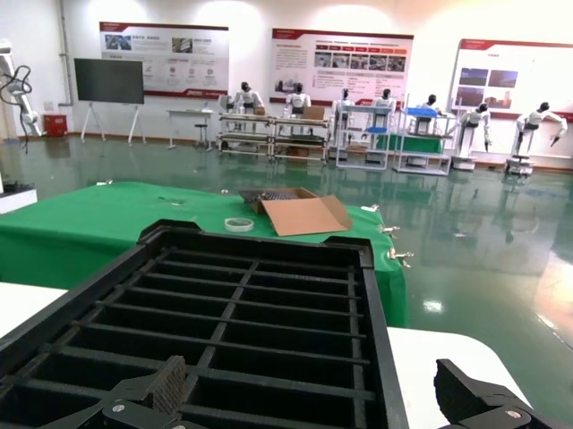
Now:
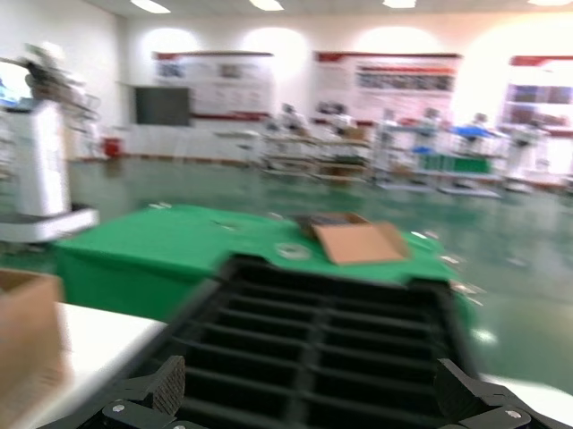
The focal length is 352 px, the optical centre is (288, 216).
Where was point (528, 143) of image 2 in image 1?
[476, 124]
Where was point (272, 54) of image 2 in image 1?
[227, 29]
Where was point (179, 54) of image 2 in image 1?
[128, 25]
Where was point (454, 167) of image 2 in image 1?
[407, 147]
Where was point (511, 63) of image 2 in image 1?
[460, 46]
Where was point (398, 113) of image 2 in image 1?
[355, 93]
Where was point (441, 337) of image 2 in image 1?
[360, 290]
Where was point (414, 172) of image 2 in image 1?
[369, 152]
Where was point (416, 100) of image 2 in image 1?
[372, 80]
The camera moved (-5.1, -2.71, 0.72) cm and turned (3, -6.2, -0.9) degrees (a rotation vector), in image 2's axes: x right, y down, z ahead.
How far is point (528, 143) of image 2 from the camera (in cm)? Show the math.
Same point in image 1: (476, 124)
Lens distortion: small
Without the rotation = (476, 124) rotated by (-3, 6.2, 0.9) degrees = (527, 141)
Parallax in y = 141 − 143 = -2 px, too small to triangulate
Depth ≈ 559.1 cm
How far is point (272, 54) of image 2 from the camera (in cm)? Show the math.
Same point in image 1: (227, 29)
Lens distortion: small
Without the rotation = (227, 29) rotated by (-3, 6.2, 0.9) degrees = (269, 53)
Parallax in x = 269 − 272 = -3 px, too small to triangulate
Depth ≈ 673.3 cm
